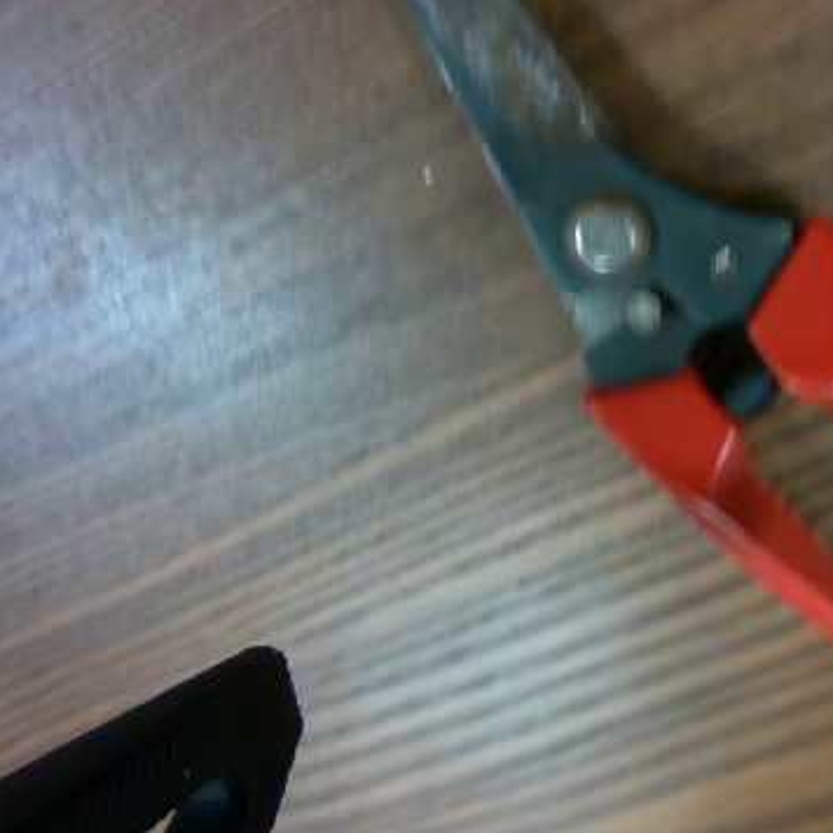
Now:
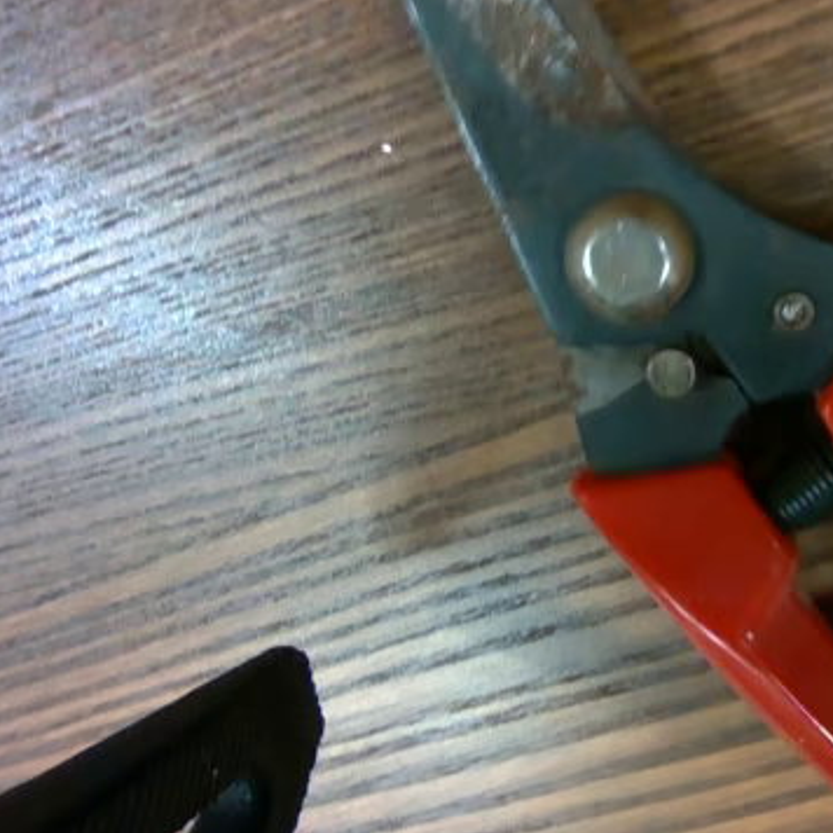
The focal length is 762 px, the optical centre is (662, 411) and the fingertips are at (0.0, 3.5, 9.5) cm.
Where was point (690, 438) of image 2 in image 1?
[661, 358]
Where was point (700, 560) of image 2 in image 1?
[676, 443]
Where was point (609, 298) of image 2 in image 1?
[595, 265]
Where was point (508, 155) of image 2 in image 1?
[519, 171]
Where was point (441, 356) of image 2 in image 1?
[481, 323]
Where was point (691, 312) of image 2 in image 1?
[653, 270]
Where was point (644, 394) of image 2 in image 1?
[626, 332]
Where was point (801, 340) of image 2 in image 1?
[731, 281]
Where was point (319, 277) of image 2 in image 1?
[389, 276]
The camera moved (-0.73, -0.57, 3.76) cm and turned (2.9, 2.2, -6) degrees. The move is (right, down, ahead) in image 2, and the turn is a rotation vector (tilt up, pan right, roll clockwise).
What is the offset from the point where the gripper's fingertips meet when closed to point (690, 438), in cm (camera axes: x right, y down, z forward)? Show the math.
Same point in image 1: (661, 358)
Lens distortion: small
Corrected for the turn = (661, 358) rotated by (-2.9, -2.2, 6) degrees = (635, 395)
Disparity in x = 635 − 690 = -55 px
Pixels from centre = 635 − 662 = -27 px
Depth = (focal length × move right − pixels from centre × move ahead) / disparity = (762 × (-0.73) − (-27) × 3.76) / (-55) = (-556.26 − (-101.52)) / (-55) = -454.74 / (-55) = 8.3 cm
Right of the camera = (x − centre x) × depth / focal length = (690 − 662) × 8.3 / 762 = 0.3 cm
Down from the camera = (y − centre y) × depth / focal length = (438 − 411) × 8.3 / 762 = 0.3 cm
From the fingertips = (right, down, depth) − fingertips = (0.3, 0.3, 8.3) − (0.0, 3.5, 9.5) = (0.3, -3.2, -1.2) cm
Would the fingertips close on that exact spot? no
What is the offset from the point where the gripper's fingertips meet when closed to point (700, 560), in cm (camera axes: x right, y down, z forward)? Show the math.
Same point in image 1: (676, 443)
Lens distortion: small
Corrected for the turn = (676, 443) rotated by (-2.9, -2.2, 6) degrees = (641, 481)
Disparity in y = 481 − 560 = -79 px
Pixels from centre = 481 − 411 = 70 px
Depth = (focal length × move down − pixels from centre × move ahead) / disparity = (762 × (-0.57) − 70 × 3.76) / (-79) = (-434.34 − 263.2) / (-79) = -697.54 / (-79) = 8.8 cm
Right of the camera = (x − centre x) × depth / focal length = (700 − 662) × 8.8 / 762 = 0.4 cm
Down from the camera = (y − centre y) × depth / focal length = (560 − 411) × 8.8 / 762 = 1.7 cm
From the fingertips = (right, down, depth) − fingertips = (0.4, 1.7, 8.8) − (0.0, 3.5, 9.5) = (0.4, -1.8, -0.7) cm
Would the fingertips close on that exact spot? no
